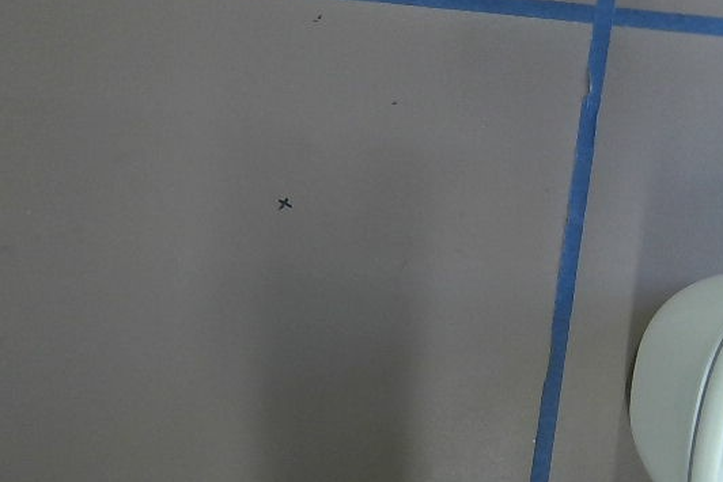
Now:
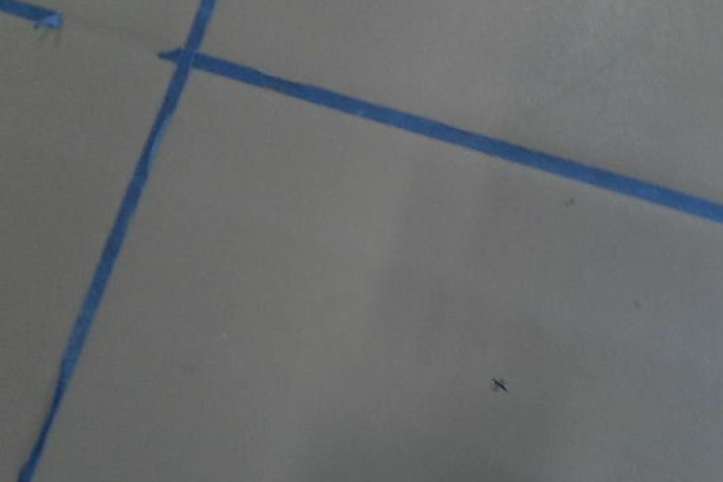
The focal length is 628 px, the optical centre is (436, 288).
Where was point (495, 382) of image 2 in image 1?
[280, 201]
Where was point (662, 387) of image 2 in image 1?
[429, 175]
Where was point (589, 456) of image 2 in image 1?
[376, 249]
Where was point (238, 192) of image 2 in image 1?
[10, 73]
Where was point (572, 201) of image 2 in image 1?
[320, 17]
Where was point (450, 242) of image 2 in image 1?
[216, 80]
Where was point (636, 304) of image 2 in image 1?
[394, 104]
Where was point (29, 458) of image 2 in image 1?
out of view
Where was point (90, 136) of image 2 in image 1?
out of view
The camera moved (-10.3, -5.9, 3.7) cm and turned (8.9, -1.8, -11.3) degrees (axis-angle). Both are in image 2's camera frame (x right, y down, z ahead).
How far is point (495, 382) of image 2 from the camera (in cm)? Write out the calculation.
In image 1: (280, 201)
Lens distortion: small
Without the rotation = (280, 201) rotated by (-8.9, 1.8, 11.3) degrees = (313, 272)
Disparity in x = 313 − 495 = -182 px
Pixels from centre = 313 − 436 = -123 px
Depth = (focal length × move right − pixels from centre × move ahead) ÷ disparity = (628 × (-10.3) − (-123) × 3.7) ÷ (-182) = (-6468.4 − (-455.1)) ÷ (-182) = -6013.3 ÷ (-182) = 33.0 cm
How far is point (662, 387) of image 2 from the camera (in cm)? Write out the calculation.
In image 1: (429, 175)
Lens distortion: small
Without the rotation = (429, 175) rotated by (-8.9, 1.8, 11.3) degrees = (461, 276)
Disparity in x = 461 − 662 = -201 px
Pixels from centre = 461 − 436 = 25 px
Depth = (focal length × move right − pixels from centre × move ahead) ÷ disparity = (628 × (-10.3) − 25 × 3.7) ÷ (-201) = (-6468.4 − 92.5) ÷ (-201) = -6560.9 ÷ (-201) = 32.6 cm
